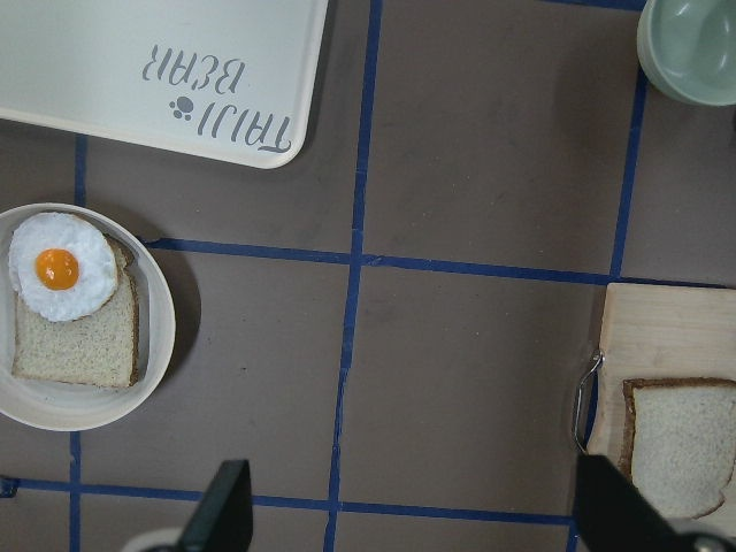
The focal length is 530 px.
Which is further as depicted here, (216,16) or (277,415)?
(277,415)

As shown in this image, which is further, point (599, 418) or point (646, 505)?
point (599, 418)

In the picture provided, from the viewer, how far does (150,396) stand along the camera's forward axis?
0.49 metres

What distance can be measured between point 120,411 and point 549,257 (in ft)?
1.35

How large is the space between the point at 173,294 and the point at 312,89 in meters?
0.22

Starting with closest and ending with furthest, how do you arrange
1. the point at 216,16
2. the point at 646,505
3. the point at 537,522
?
1. the point at 646,505
2. the point at 216,16
3. the point at 537,522

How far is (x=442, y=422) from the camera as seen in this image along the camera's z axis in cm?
50.6

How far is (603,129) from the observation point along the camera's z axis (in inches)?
18.63

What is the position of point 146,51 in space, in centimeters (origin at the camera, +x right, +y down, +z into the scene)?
(-19.4, -18.8, 45.1)

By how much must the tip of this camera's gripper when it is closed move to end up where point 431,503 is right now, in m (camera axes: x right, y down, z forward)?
(0.045, 0.165, 0.357)

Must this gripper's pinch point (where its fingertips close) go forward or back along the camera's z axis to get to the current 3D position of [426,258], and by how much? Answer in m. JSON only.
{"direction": "forward", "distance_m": 0.325}

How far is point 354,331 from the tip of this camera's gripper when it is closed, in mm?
333

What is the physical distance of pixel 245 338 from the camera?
0.49 meters

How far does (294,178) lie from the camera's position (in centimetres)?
47.1

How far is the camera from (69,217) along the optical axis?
44.5 centimetres

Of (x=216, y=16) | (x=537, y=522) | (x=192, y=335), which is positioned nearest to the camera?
(x=216, y=16)

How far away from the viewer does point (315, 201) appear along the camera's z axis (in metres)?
0.47

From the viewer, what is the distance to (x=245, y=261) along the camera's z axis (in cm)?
48.0

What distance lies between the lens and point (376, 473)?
511mm

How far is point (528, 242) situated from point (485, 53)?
17.0cm

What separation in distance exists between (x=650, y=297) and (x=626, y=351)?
0.05 meters

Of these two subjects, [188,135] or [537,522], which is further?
[537,522]

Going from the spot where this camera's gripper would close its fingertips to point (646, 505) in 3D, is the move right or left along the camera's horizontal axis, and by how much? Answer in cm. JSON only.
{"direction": "right", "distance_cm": 4.9}

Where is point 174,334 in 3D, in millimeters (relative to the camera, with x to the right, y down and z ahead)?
(-173, 53, 458)

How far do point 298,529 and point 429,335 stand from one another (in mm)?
230

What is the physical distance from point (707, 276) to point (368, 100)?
13.91 inches

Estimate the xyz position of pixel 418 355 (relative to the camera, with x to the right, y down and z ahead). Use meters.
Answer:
(0.040, 0.078, 0.497)
